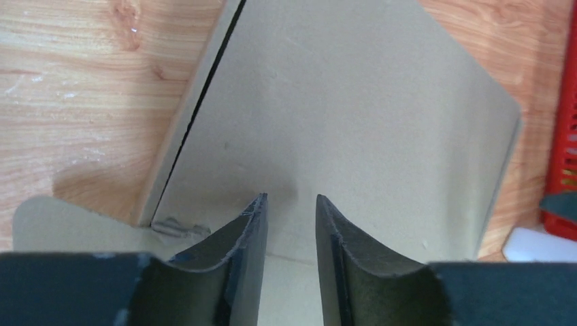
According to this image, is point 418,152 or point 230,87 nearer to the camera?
point 230,87

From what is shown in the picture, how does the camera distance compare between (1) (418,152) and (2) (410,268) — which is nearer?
(2) (410,268)

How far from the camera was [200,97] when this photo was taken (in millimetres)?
178

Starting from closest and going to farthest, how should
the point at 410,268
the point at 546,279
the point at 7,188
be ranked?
the point at 546,279, the point at 410,268, the point at 7,188

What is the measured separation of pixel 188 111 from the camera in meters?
0.184

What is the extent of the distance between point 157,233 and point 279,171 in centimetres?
8.0

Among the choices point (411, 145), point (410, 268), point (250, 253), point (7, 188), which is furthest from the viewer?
point (411, 145)

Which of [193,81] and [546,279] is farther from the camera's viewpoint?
[193,81]

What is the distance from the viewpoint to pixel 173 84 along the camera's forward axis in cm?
18.3

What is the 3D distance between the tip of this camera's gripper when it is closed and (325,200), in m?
0.021

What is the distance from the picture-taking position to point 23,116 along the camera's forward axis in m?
0.151

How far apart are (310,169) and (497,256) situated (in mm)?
351

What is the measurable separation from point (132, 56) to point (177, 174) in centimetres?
7.6

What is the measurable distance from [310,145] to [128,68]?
0.383 ft

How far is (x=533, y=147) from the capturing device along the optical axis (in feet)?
1.302

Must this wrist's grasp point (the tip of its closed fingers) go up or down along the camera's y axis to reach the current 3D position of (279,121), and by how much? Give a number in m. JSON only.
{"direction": "up", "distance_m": 0.044}

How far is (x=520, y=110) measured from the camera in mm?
371

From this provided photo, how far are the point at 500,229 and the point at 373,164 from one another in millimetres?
300

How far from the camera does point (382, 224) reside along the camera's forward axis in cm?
19.9

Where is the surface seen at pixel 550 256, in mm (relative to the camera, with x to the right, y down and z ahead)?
(305, 108, 345)

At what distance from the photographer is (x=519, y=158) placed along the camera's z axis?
1.260 ft

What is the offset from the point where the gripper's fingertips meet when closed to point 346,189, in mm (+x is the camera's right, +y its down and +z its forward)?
(35, -2, 39)

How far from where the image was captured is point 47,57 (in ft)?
0.502

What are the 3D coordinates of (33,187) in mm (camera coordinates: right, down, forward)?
(-140, 12, 156)

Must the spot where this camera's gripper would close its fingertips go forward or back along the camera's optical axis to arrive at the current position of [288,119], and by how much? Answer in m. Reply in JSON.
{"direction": "forward", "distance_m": 0.029}

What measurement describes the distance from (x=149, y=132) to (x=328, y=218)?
0.130 metres

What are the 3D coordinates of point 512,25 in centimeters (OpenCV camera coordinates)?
(25.7, -16.6, 34.3)
